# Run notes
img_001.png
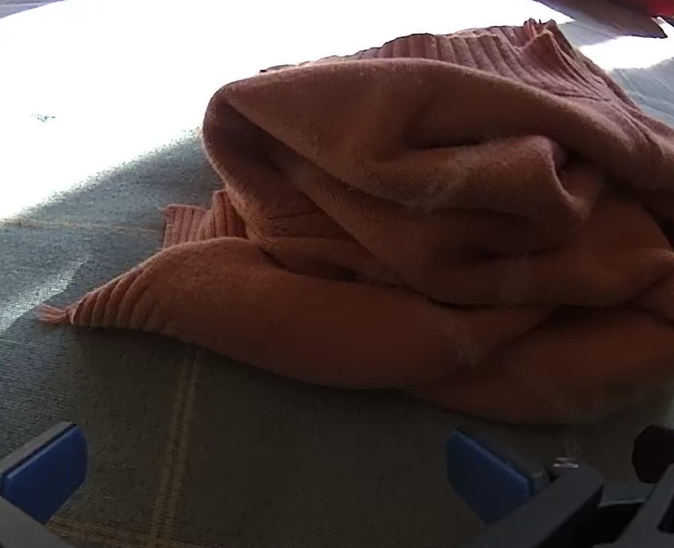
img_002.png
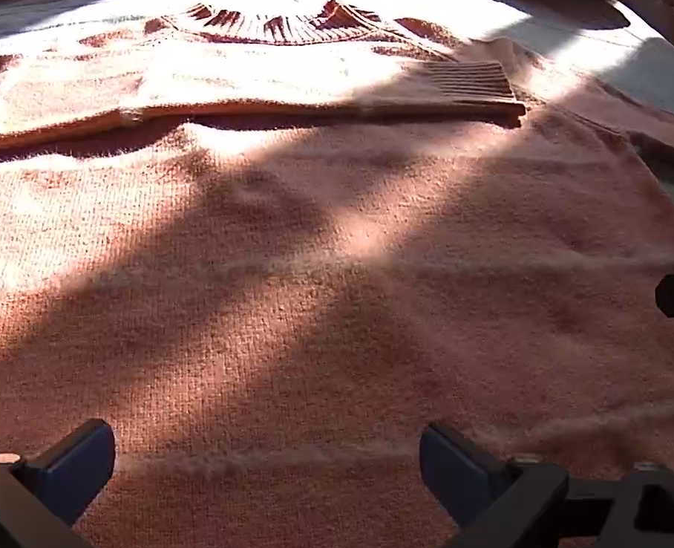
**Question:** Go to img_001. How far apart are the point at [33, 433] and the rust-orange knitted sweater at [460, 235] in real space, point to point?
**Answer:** 169 millimetres

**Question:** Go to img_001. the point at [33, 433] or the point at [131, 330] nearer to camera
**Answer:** the point at [33, 433]

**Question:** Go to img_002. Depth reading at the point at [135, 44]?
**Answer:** 416 millimetres

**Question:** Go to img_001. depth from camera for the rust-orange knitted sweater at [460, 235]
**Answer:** 190 millimetres

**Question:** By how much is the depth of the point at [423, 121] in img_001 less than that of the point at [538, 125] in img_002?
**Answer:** 184 millimetres

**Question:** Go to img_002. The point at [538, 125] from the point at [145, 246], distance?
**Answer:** 288 millimetres

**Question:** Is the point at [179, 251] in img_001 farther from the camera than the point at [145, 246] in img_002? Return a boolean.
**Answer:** false

